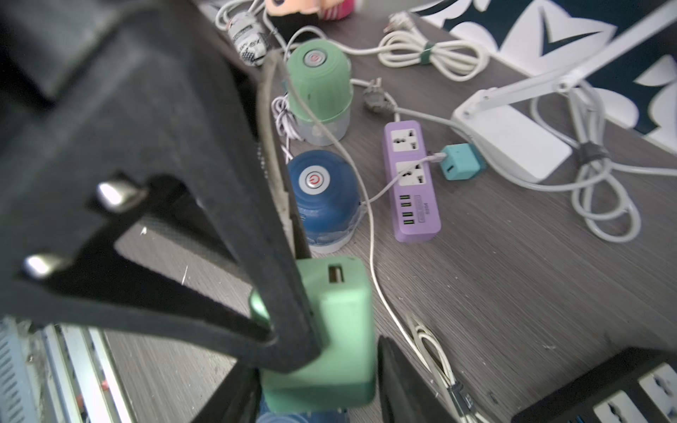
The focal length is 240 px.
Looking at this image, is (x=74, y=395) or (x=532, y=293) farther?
(x=74, y=395)

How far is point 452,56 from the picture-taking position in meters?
0.389

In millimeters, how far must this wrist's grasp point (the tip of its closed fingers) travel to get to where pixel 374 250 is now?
225

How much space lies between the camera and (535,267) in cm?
28.1

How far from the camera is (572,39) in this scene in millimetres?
353

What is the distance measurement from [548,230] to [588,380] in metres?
0.148

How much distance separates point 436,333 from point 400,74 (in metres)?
0.385

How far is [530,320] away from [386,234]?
17.7cm

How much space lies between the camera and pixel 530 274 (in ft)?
0.916

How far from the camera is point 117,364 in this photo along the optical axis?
0.302m

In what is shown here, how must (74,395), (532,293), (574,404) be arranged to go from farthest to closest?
(74,395), (532,293), (574,404)

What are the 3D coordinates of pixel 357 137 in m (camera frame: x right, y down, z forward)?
(0.050, -0.113, 0.378)

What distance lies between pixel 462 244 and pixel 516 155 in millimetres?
133

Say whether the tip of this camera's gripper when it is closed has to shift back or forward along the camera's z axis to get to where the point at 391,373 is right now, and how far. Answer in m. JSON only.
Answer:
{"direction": "back", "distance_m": 0.019}

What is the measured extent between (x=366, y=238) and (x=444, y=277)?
103 millimetres

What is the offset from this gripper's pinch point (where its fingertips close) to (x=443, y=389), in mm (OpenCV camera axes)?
(122, 122, 153)

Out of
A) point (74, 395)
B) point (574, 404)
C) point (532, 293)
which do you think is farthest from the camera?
point (74, 395)

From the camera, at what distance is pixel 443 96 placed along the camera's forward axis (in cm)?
38.9

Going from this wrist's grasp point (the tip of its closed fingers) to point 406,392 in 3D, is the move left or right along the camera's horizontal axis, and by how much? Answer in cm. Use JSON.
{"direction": "right", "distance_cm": 2.2}

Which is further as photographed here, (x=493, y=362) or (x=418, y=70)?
(x=418, y=70)

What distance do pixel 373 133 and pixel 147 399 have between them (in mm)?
447

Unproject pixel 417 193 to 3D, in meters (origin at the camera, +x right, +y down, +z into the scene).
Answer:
(0.115, -0.023, 0.297)

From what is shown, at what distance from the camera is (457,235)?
1.002 feet

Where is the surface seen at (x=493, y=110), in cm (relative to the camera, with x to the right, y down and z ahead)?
(24.0, -13.7, 33.8)

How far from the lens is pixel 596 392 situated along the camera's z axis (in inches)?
8.47

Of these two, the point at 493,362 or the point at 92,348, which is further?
the point at 92,348

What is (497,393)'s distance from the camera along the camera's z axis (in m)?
0.243
